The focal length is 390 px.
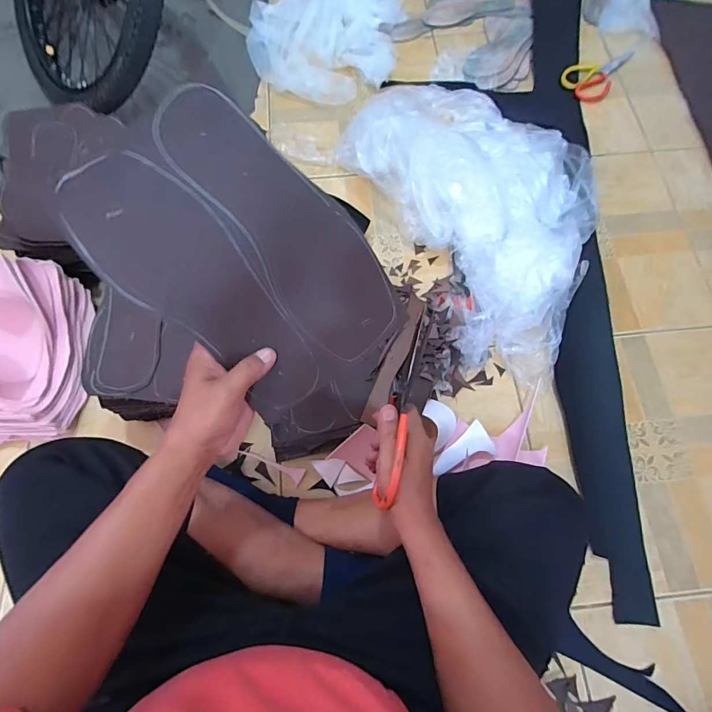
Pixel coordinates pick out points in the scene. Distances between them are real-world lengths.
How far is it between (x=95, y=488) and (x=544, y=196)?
2.593 feet

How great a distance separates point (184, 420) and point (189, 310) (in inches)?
3.72

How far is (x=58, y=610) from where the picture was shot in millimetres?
273

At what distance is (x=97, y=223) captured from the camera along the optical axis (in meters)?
0.309

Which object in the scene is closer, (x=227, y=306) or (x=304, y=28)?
(x=227, y=306)

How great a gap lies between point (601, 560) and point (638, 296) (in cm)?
45.5

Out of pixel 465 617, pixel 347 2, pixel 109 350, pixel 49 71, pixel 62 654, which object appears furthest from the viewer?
pixel 347 2

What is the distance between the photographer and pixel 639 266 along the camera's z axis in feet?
2.369

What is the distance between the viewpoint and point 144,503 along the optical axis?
0.311m

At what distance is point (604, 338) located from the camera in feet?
2.139

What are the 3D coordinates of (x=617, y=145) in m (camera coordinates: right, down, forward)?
(0.551, -0.443, 0.813)

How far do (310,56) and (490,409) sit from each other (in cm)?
86.8

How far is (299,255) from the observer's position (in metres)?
0.353

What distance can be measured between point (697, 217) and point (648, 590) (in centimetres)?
68.4

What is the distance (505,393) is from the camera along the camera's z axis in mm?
642

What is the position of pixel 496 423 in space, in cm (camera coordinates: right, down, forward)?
(22.7, 10.9, 62.6)

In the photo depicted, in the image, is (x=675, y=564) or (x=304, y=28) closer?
(x=675, y=564)

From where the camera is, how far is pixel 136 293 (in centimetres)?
32.2

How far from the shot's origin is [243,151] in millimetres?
321

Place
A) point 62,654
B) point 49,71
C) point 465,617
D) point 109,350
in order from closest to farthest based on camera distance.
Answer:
point 62,654, point 465,617, point 109,350, point 49,71

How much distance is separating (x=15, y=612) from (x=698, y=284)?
1.033m

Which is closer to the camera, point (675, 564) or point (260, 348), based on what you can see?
point (260, 348)

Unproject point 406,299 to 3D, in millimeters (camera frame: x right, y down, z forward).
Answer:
(90, -101, 684)
